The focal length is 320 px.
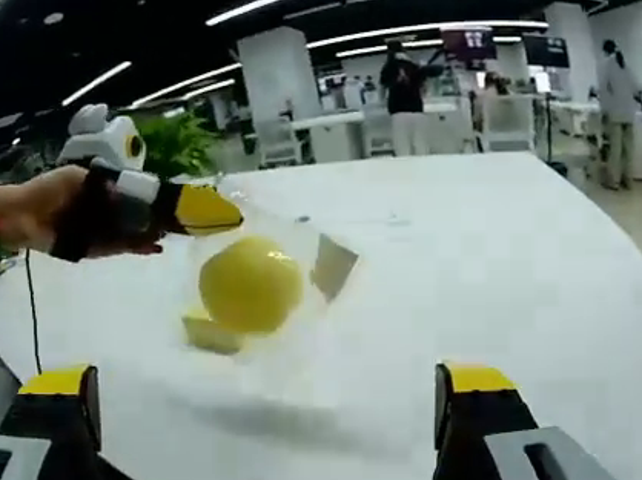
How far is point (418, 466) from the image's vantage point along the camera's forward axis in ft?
0.663

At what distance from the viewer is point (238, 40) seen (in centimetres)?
476.8

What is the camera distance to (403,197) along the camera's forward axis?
762mm

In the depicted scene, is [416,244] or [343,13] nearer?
[416,244]

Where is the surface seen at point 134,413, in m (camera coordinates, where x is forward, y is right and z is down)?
(0.271, -0.192, 0.193)

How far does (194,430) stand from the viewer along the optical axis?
10.11 inches

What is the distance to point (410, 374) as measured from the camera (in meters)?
0.295

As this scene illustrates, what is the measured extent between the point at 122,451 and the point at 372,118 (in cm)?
330.3

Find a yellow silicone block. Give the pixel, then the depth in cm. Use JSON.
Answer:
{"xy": [249, 282], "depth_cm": 22.9}

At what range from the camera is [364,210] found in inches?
28.36

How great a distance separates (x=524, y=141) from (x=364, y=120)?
162.9 cm

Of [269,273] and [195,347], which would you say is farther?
[195,347]

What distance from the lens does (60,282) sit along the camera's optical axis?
608 mm

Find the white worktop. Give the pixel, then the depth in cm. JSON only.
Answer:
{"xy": [510, 264], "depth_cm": 42.8}

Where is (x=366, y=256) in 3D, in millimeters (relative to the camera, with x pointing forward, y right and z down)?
(532, 75, 28)

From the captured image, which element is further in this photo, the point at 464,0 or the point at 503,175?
the point at 464,0

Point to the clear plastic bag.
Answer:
[287, 279]

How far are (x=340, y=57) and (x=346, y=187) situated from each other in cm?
531.8

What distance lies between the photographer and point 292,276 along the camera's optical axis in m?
0.235

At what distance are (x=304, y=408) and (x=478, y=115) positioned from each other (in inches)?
118.71
